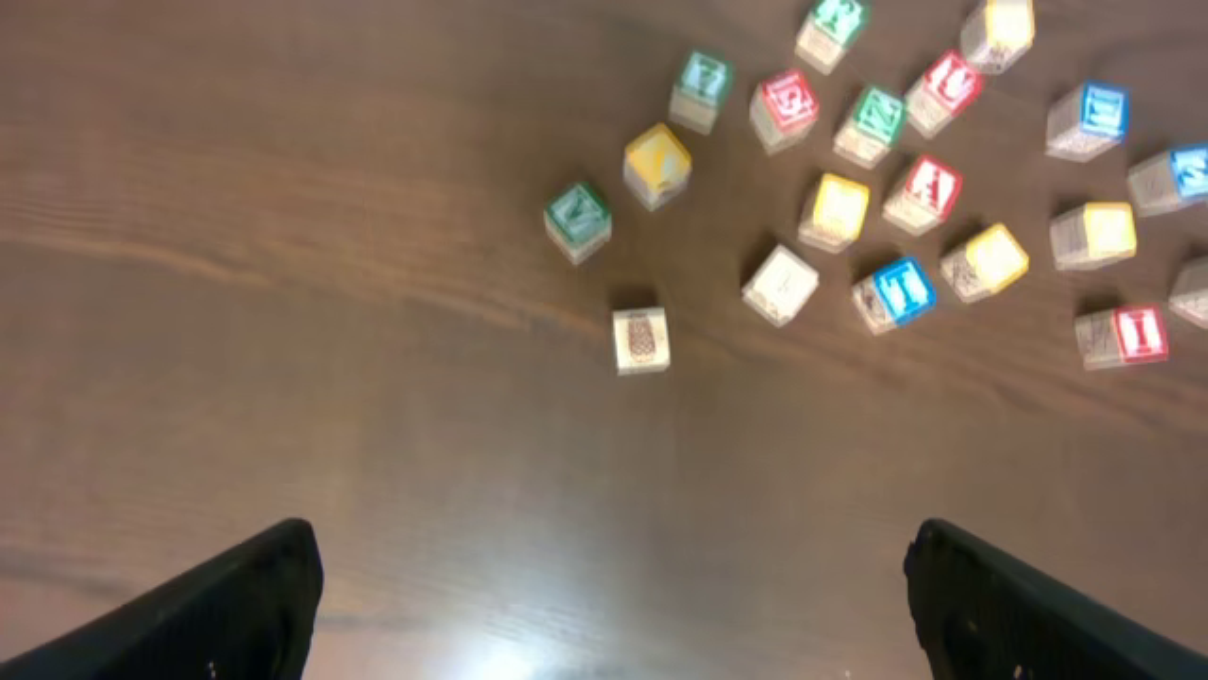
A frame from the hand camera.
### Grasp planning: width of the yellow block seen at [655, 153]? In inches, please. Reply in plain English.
The real-world width of the yellow block seen at [655, 153] is close to 1.2 inches.

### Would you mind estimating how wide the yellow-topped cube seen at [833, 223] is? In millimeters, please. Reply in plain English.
The real width of the yellow-topped cube seen at [833, 223] is roughly 31 millimeters.

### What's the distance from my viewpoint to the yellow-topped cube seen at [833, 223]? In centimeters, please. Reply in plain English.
The distance between the lens and the yellow-topped cube seen at [833, 223] is 37.0 centimeters.

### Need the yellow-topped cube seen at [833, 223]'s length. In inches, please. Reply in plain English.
Along its longest axis, the yellow-topped cube seen at [833, 223] measures 1.7 inches.

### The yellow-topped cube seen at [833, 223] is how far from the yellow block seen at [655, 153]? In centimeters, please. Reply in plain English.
The distance of the yellow block seen at [655, 153] from the yellow-topped cube seen at [833, 223] is about 11.5 centimeters.

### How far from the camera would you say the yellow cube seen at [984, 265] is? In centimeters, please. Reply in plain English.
The yellow cube seen at [984, 265] appears at a camera distance of 36.9 centimeters.

